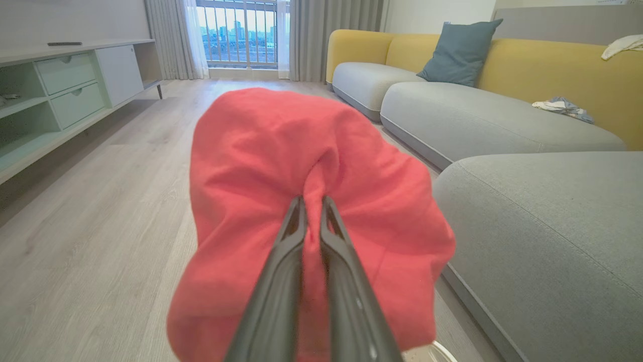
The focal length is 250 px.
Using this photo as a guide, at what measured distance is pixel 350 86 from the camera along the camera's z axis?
229.7 cm

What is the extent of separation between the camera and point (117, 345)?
50.2 centimetres

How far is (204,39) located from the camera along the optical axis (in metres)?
3.237

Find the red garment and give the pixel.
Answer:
(312, 200)

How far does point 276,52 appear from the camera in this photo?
11.643 feet

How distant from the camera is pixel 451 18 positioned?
2252 mm

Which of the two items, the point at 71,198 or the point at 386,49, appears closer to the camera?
the point at 71,198

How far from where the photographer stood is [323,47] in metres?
3.458

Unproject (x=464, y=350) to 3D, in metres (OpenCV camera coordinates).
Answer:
(0.323, 0.393, 0.530)

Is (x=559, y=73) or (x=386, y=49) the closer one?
(x=559, y=73)

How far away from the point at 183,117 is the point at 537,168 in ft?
6.606

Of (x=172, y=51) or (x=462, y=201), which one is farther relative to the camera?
(x=172, y=51)

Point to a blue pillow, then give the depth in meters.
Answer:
(459, 50), 1.650 meters

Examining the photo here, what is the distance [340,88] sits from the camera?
2626mm

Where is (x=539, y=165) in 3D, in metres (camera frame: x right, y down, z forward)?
(0.493, -0.018, 0.534)

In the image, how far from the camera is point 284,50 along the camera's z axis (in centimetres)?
348.9

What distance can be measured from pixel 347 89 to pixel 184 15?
2193 millimetres

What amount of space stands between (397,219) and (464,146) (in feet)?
3.822

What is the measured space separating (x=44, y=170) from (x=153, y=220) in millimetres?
759
